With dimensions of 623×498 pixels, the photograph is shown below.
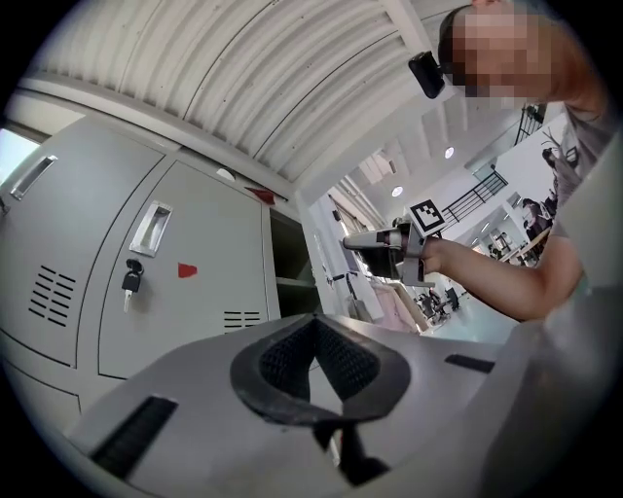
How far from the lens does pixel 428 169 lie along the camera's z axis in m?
4.327

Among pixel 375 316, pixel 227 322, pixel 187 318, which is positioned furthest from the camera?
pixel 375 316

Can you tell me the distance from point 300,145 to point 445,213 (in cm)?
514.4

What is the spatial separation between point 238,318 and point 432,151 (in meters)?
6.877

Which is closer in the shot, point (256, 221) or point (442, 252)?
point (442, 252)

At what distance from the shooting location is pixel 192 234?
21.8 centimetres

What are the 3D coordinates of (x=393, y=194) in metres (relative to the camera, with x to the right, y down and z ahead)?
(2.662, -1.774, 4.350)

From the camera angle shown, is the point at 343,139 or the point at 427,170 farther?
the point at 427,170

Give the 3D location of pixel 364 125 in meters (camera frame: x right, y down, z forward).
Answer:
(0.454, -1.079, 1.041)

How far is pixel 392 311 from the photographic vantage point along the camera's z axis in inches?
43.86

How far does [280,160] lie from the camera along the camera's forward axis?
131.6 centimetres

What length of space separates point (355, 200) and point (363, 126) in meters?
3.322

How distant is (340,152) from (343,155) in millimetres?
40

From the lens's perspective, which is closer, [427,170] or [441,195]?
[441,195]

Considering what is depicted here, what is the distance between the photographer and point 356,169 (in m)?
3.764

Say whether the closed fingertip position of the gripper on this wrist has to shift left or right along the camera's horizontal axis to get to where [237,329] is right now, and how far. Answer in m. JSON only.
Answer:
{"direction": "left", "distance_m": 0.131}

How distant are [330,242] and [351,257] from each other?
1.420 ft

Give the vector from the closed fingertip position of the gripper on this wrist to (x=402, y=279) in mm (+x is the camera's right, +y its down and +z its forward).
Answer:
(147, 2, 119)

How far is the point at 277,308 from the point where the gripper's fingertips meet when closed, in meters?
0.207

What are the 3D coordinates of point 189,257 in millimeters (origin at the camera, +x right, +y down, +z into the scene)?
(-202, 16, 199)

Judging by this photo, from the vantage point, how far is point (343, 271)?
4.907 ft

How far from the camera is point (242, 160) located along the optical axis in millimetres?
1087

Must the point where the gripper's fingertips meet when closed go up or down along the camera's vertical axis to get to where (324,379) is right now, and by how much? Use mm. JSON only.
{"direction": "down", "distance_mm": 245}

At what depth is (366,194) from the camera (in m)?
4.567

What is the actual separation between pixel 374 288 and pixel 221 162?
1691 mm

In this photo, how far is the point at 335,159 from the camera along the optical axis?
1.179 meters

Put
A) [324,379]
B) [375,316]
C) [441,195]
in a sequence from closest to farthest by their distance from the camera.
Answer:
[324,379] → [375,316] → [441,195]
